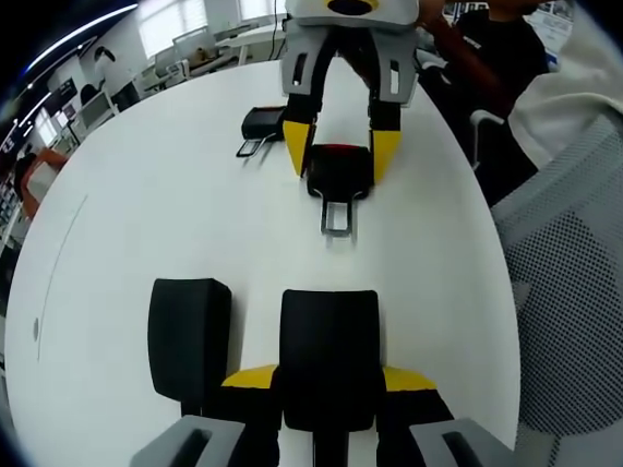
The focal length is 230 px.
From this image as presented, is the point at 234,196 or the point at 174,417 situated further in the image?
the point at 234,196

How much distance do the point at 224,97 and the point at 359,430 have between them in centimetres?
45.3

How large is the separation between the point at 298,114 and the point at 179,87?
1.732 ft

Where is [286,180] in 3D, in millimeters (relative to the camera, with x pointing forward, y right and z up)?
(199, -22, 47)

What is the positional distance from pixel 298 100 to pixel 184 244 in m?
0.143

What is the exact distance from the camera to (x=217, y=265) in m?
0.159

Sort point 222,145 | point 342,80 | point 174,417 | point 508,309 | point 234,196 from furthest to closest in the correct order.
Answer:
point 342,80 → point 222,145 → point 234,196 → point 508,309 → point 174,417

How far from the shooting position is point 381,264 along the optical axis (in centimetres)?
15.1

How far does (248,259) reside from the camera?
0.525ft

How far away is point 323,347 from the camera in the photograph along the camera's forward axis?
102 millimetres

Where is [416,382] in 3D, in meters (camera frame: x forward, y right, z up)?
(0.078, 0.045, -0.064)

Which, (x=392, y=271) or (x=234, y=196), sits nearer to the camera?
(x=392, y=271)

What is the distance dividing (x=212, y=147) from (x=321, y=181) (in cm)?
15.8

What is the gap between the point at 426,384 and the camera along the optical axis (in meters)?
0.075

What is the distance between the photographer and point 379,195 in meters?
0.184

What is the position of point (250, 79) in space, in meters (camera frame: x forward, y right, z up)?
(0.375, -0.124, 0.310)

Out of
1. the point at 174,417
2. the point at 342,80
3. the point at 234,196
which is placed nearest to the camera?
the point at 174,417

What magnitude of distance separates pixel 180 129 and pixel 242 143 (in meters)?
0.145

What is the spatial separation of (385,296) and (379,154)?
0.103 metres

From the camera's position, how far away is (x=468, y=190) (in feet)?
0.610

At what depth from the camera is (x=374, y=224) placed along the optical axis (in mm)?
169

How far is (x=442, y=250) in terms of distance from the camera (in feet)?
0.504

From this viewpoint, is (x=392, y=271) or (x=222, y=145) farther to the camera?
(x=222, y=145)
